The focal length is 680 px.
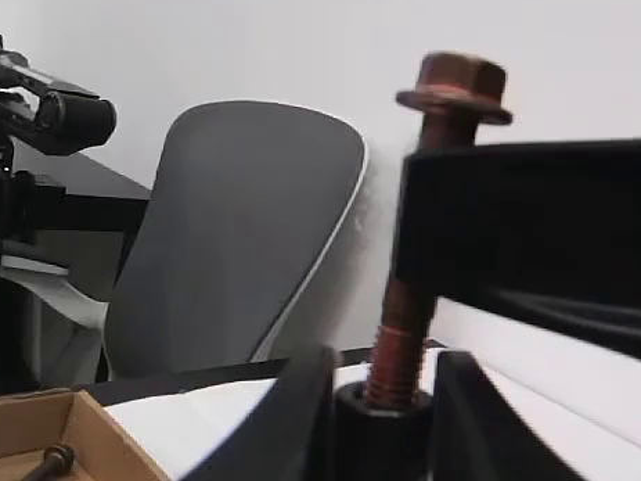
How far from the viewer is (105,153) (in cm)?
168.5

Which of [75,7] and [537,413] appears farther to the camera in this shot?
[75,7]

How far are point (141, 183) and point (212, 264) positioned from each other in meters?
0.552

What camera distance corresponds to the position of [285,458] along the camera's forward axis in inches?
3.27

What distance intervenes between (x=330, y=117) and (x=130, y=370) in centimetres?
54.7

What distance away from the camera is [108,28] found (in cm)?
166.3

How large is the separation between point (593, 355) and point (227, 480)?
2.380ft

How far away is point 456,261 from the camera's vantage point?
99 millimetres

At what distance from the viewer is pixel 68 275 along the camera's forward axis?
1.310 metres

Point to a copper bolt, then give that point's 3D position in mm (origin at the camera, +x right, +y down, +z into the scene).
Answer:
[402, 331], at (13, 14, 106)

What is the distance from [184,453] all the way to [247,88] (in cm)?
83.7

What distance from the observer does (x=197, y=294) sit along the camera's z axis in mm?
1098

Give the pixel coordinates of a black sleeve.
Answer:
(374,471)

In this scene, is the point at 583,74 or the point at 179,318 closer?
the point at 583,74

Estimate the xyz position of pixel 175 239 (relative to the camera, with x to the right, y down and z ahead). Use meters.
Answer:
(-0.245, -0.003, 1.179)

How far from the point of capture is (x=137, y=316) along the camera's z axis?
3.920 feet

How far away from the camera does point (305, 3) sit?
110.3 cm

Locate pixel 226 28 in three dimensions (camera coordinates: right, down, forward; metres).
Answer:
(-0.175, -0.395, 1.281)

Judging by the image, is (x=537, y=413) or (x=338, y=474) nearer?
(x=338, y=474)
